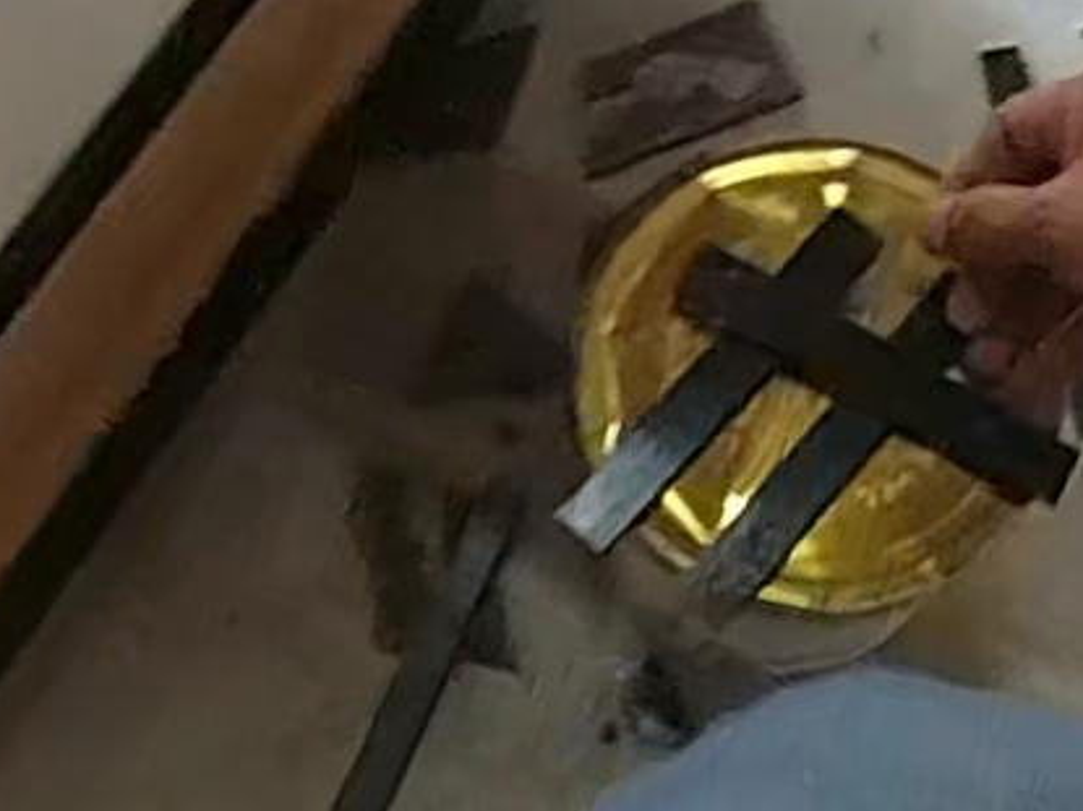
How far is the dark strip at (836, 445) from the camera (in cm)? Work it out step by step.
Opposite edges: (805, 262), (739, 609)
Physical size ≈ 11.6 cm
Size in pixels = √((805 − 739)² + (609 − 262)²) = 353 px
Focal length ≈ 1660 px
Distance = focal length × physical size ÷ size in pixels = 1660 × 11.6 ÷ 353 = 54.5 cm
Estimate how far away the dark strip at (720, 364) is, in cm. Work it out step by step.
Opposite edges: (848, 214), (557, 519)
Physical size ≈ 14.1 cm
Size in pixels = √((848 − 557)² + (519 − 214)²) = 422 px
Distance = focal length × physical size ÷ size in pixels = 1660 × 14.1 ÷ 422 = 55.5 cm
